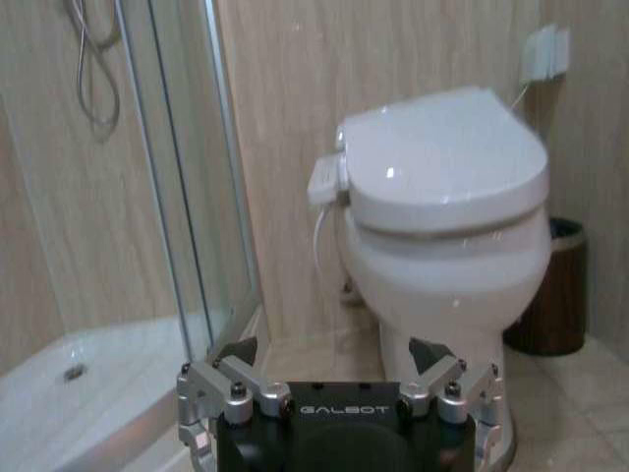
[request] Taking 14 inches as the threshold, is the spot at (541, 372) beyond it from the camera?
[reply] Yes.
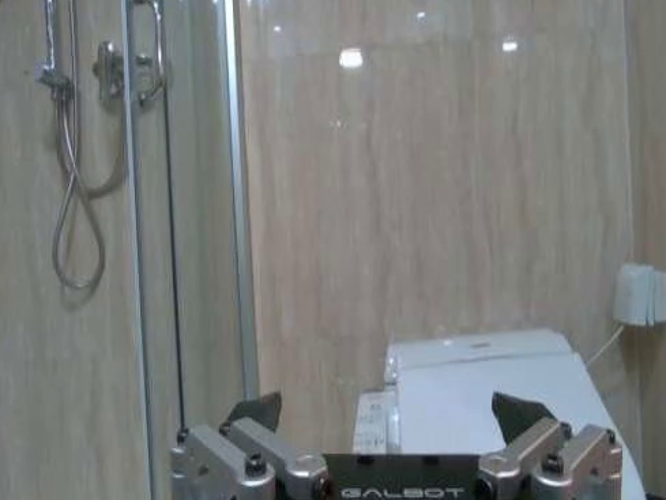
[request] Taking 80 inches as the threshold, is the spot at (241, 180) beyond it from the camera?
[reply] No.
